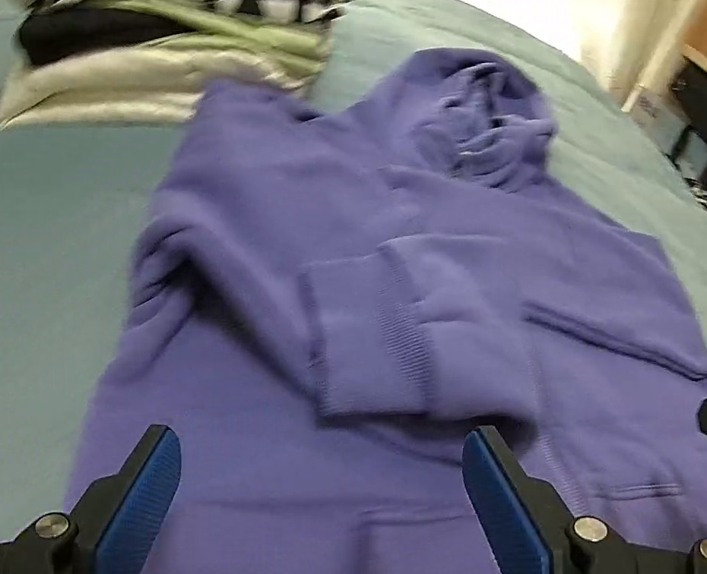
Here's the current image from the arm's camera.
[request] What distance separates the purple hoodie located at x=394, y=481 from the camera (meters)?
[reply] 0.20 meters
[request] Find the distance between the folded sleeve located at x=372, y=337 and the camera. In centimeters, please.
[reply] 22 centimeters
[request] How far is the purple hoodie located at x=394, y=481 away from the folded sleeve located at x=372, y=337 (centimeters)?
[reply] 7 centimeters
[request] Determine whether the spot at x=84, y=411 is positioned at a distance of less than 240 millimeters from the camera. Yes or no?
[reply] yes
